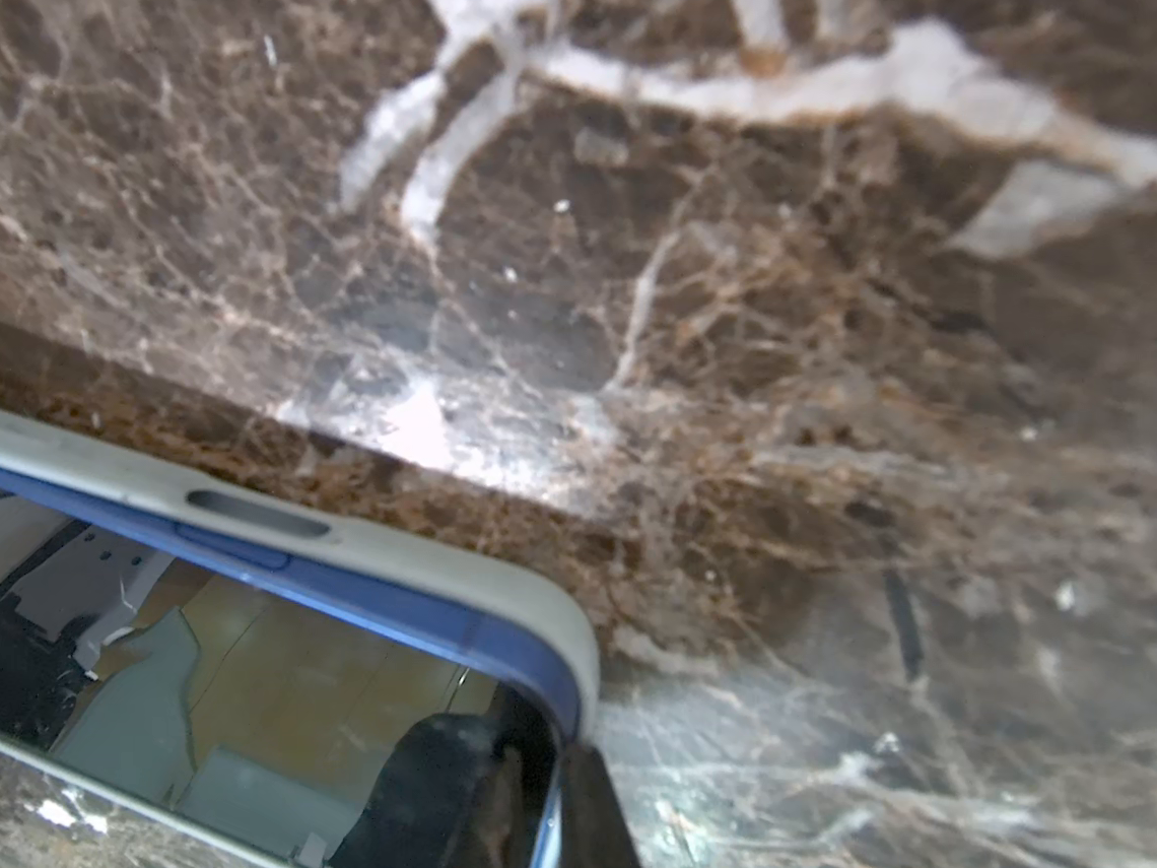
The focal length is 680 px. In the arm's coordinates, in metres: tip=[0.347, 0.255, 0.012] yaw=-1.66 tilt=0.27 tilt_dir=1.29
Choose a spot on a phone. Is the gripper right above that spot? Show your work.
Phone: at (152, 667)
Spot straight below the gripper: (559, 700)
Gap right in the image ≈ -0.076 m
Gap up in the image ≈ -0.008 m (measured in the arm's xy plane; from this camera angle, the point appears above the landing spot)
Image right, in the arm's axes = (cos(yaw), sin(yaw)) = (cos(-1.66), sin(-1.66)) = (-0.089, -0.996)
Image up, in the arm's axes = (-sin(yaw), cos(yaw)) = (0.996, -0.089)
Move = gap right × image right + gap up × image up = -0.076 × (-0.089, -0.996) + (-0.008) × (0.996, -0.089) = (-0.001, 0.076) m
Target = tip + move = (0.347, 0.255) + (-0.001, 0.076) = (0.346, 0.331) m
Length of the move = √((-0.001)² + 0.076²) = 0.076 m
Lined up (within 0.02 m)? 0.076 ≥ 0.02, so no
